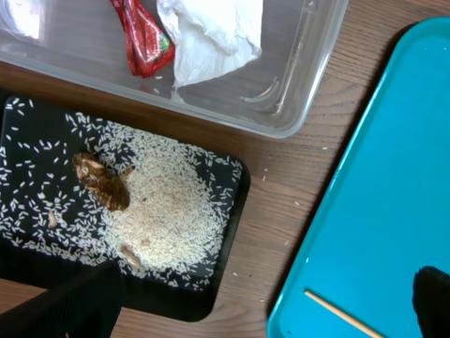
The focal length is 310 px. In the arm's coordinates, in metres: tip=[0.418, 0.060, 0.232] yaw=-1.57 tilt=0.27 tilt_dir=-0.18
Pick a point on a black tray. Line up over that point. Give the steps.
Black tray: at (1, 261)
Where the gripper would land: (258, 159)
Offset right in the image ≈ -0.280 m
Offset up in the image ≈ -0.111 m
Image right, in the arm's axes = (cos(yaw), sin(yaw)) = (cos(-1.57), sin(-1.57)) = (0.001, -1.000)
Image up, in the arm's axes = (-sin(yaw), cos(yaw)) = (1.000, 0.001)
Move = offset right * image right + offset up * image up = -0.280 * (0.001, -1.000) + (-0.111) * (1.000, 0.001) = (-0.111, 0.280) m
Goal = tip + move = (0.418, 0.060) + (-0.111, 0.280) = (0.307, 0.340) m
Distance to move = sqrt((-0.111)^2 + 0.280^2) = 0.301 m
Already lined up (within 0.02 m)? 0.301 >= 0.02, so no
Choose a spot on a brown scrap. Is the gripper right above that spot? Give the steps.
Brown scrap: at (98, 179)
Where the gripper would land: (258, 159)
Offset right in the image ≈ -0.161 m
Offset up in the image ≈ -0.017 m
Image right, in the arm's axes = (cos(yaw), sin(yaw)) = (cos(-1.57), sin(-1.57)) = (0.001, -1.000)
Image up, in the arm's axes = (-sin(yaw), cos(yaw)) = (1.000, 0.001)
Move = offset right * image right + offset up * image up = -0.161 * (0.001, -1.000) + (-0.017) * (1.000, 0.001) = (-0.017, 0.161) m
Goal = tip + move = (0.418, 0.060) + (-0.017, 0.161) = (0.401, 0.221) m
Distance to move = sqrt((-0.017)^2 + 0.161^2) = 0.162 m
Lined up (within 0.02 m)? 0.162 >= 0.02, so no
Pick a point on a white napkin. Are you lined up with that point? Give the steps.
White napkin: at (211, 26)
Where the gripper would land: (258, 159)
Offset right in the image ≈ -0.041 m
Offset up in the image ≈ 0.123 m
Image right, in the arm's axes = (cos(yaw), sin(yaw)) = (cos(-1.57), sin(-1.57)) = (0.001, -1.000)
Image up, in the arm's axes = (-sin(yaw), cos(yaw)) = (1.000, 0.001)
Move = offset right * image right + offset up * image up = -0.041 * (0.001, -1.000) + 0.123 * (1.000, 0.001) = (0.123, 0.041) m
Goal = tip + move = (0.418, 0.060) + (0.123, 0.041) = (0.541, 0.101) m
Distance to move = sqrt(0.123^2 + 0.041^2) = 0.130 m
Lined up (within 0.02 m)? 0.130 >= 0.02, so no
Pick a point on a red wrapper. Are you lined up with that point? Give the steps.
Red wrapper: at (151, 50)
Where the gripper would land: (258, 159)
Offset right in the image ≈ -0.098 m
Offset up in the image ≈ 0.106 m
Image right, in the arm's axes = (cos(yaw), sin(yaw)) = (cos(-1.57), sin(-1.57)) = (0.001, -1.000)
Image up, in the arm's axes = (-sin(yaw), cos(yaw)) = (1.000, 0.001)
Move = offset right * image right + offset up * image up = -0.098 * (0.001, -1.000) + 0.106 * (1.000, 0.001) = (0.106, 0.098) m
Goal = tip + move = (0.418, 0.060) + (0.106, 0.098) = (0.524, 0.158) m
Distance to move = sqrt(0.106^2 + 0.098^2) = 0.144 m
Lined up (within 0.02 m)? 0.144 >= 0.02, so no
